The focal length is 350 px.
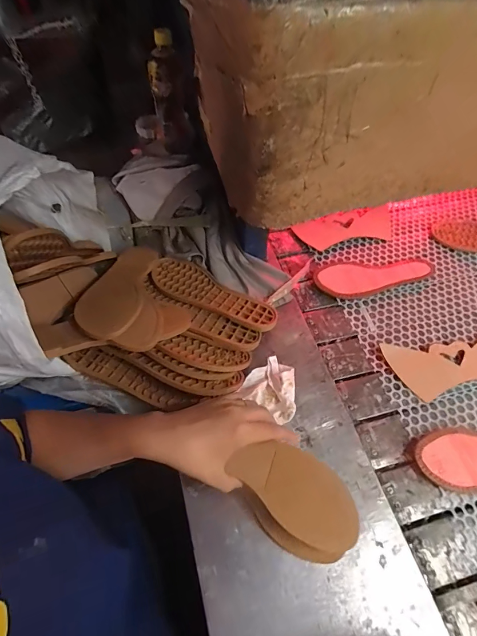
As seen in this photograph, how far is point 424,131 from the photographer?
0.45m

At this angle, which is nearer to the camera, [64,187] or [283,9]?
[283,9]

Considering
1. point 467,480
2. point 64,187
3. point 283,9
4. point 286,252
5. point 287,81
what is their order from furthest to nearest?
point 286,252
point 64,187
point 467,480
point 287,81
point 283,9

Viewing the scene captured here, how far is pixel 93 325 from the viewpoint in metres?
0.44

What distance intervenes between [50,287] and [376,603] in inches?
21.86

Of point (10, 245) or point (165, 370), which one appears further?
point (165, 370)

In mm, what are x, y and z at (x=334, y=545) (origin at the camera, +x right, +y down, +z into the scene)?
(104, 248, 378)

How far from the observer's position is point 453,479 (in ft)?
1.47

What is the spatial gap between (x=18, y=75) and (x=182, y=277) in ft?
2.25

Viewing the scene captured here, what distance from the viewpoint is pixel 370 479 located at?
1.414ft

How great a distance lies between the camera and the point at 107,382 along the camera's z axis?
0.47 m

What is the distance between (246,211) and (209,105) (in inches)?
8.06

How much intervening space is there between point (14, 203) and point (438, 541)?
750 mm

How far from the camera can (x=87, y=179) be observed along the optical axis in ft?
1.74

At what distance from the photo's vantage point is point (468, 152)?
493 millimetres

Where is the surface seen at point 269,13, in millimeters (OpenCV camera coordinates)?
(27, -269, 307)

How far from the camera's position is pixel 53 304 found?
516mm

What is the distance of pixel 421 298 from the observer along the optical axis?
0.61m

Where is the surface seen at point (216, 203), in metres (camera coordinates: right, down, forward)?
(-0.040, -0.209, 0.632)

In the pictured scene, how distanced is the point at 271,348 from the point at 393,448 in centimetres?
21.7

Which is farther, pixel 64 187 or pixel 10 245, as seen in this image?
pixel 64 187

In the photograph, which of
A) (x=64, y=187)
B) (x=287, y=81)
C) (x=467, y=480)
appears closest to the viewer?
(x=287, y=81)

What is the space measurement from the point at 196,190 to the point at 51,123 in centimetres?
61.6
